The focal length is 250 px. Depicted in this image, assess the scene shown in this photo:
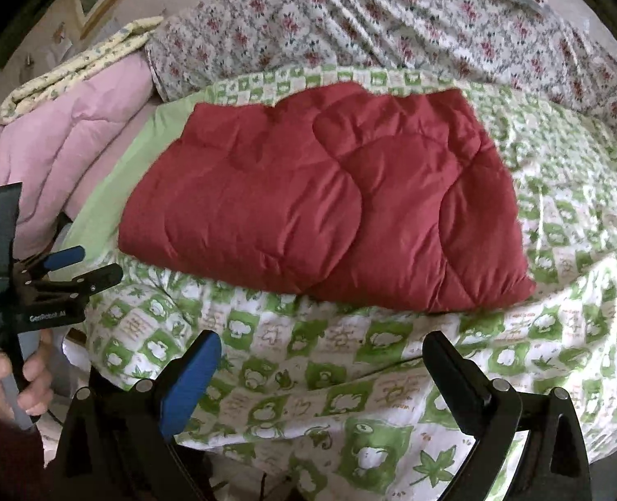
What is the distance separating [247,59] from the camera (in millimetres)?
531

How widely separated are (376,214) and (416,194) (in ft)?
0.125

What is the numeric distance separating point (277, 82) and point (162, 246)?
533 millimetres

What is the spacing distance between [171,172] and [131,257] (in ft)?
0.532

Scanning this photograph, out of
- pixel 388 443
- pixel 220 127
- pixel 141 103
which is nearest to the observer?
pixel 388 443

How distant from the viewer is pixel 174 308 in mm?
288

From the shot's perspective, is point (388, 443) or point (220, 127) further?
point (220, 127)

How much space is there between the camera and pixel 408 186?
184 mm

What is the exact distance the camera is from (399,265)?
0.168 m

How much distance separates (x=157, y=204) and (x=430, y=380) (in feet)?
1.073

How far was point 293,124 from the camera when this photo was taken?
0.266 m

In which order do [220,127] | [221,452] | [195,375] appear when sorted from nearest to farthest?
[195,375] → [221,452] → [220,127]

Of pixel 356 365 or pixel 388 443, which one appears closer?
pixel 388 443

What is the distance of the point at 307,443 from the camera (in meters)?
0.132

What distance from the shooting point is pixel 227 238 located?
0.698ft

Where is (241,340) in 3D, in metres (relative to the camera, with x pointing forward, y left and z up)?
(0.254, 0.073, -0.097)

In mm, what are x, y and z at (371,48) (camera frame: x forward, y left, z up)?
(442, -142, 486)

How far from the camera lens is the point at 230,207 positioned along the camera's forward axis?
0.216 meters

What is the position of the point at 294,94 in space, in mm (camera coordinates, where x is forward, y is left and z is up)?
(315, 22, 228)

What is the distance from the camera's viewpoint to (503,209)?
0.156m

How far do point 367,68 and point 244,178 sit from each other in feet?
1.599

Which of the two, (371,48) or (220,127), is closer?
(220,127)

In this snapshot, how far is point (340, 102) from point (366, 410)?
31.9 cm
